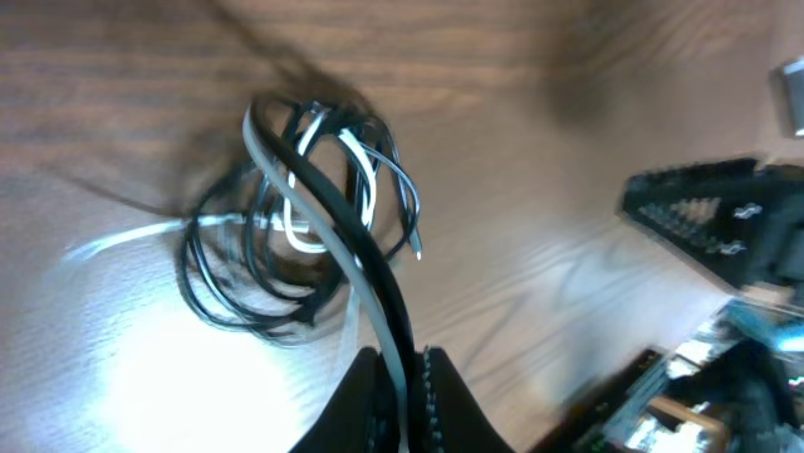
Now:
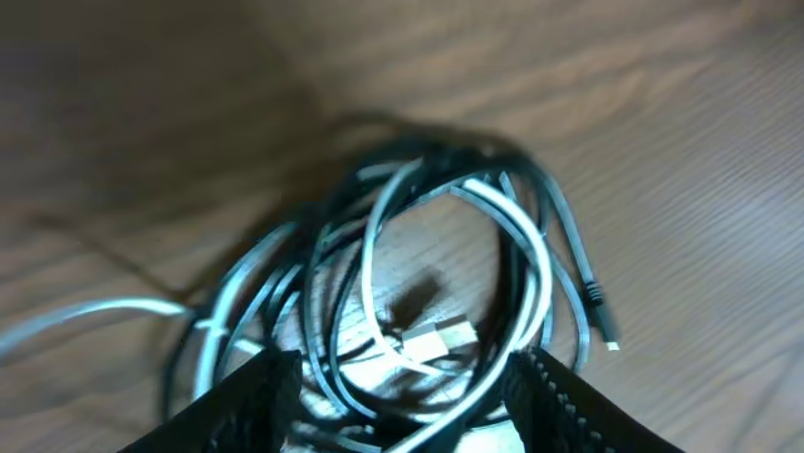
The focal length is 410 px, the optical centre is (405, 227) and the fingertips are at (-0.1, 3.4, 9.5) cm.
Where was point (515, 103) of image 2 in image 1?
[370, 79]
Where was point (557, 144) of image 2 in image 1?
[393, 116]
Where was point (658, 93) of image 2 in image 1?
[458, 108]
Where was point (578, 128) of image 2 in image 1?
[409, 110]
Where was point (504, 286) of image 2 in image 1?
[350, 191]
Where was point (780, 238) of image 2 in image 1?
[517, 224]
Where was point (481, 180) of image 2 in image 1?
[351, 130]
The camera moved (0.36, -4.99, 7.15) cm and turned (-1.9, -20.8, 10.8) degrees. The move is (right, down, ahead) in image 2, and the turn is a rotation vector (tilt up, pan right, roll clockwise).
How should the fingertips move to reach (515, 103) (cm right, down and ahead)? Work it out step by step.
Match in image 1: (370, 79)
Lens distortion: small
Without the rotation = (370, 79) rotated by (1.9, 20.8, -10.8) degrees = (491, 55)
Parallax in y = 55 − 103 = -48 px
Pixels from centre = 55 − 227 = -172 px
Depth = (focal length × move down − pixels from centre × move ahead) / parallax = (410 × (-4.99) − (-172) × 7.15) / (-48) = (-2045.9 − (-1229.8)) / (-48) = -816.1 / (-48) = 17.0 cm
Right of the camera = (x − centre x) × depth / focal length = (515 − 405) × 17.0 / 410 = 4.6 cm
Down from the camera = (y − centre y) × depth / focal length = (103 − 227) × 17.0 / 410 = -5.1 cm
Offset = (right, down, depth) − fingertips = (4.6, -5.1, 17.0) − (-0.1, 3.4, 9.5) = (4.7, -8.5, 7.5) cm
Is that point where the fingertips would close? no
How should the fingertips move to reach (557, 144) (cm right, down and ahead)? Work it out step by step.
Match in image 1: (393, 116)
Lens distortion: small
Without the rotation = (393, 116) rotated by (1.9, 20.8, -10.8) degrees = (523, 85)
Parallax in y = 85 − 144 = -59 px
Pixels from centre = 85 − 227 = -142 px
Depth = (focal length × move down − pixels from centre × move ahead) / parallax = (410 × (-4.99) − (-142) × 7.15) / (-59) = (-2045.9 − (-1015.3)) / (-59) = -1030.6 / (-59) = 17.5 cm
Right of the camera = (x − centre x) × depth / focal length = (557 − 405) × 17.5 / 410 = 6.5 cm
Down from the camera = (y − centre y) × depth / focal length = (144 − 227) × 17.5 / 410 = -3.5 cm
Offset = (right, down, depth) − fingertips = (6.5, -3.5, 17.5) − (-0.1, 3.4, 9.5) = (6.6, -6.9, 8.0) cm
Is that point where the fingertips would close? no
